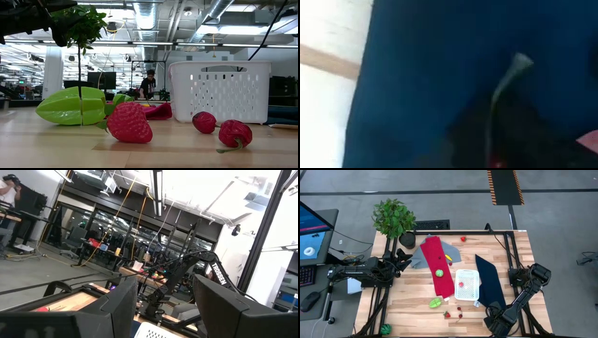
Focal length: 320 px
### Calculate the distance from the navy cloth near (539, 0) to the spot at (512, 107).
[A] 2.3cm
[B] 1.6cm
[C] 3.4cm
C

### Tell me how far into the scene the navy cloth near (539, 0) sits, measured from the camera.
[A] 3.3cm
[B] 5.6cm
[C] 16.0cm
[D] 9.4cm
D

### Find the distance between the spot at (562, 136) and the camera.
[A] 3.2cm
[B] 7.4cm
[C] 2.1cm
[D] 4.8cm
B

### Measure the spot at (436, 27) to the spot at (562, 136), straight line.
[A] 19.7cm
[B] 7.7cm
[C] 12.3cm
[D] 4.8cm
D

### How far away from the viewer does the spot at (346, 143) sit?
[A] 19.4cm
[B] 11.6cm
B

### distance from camera to the spot at (366, 26)?
[A] 16.2cm
[B] 9.9cm
B

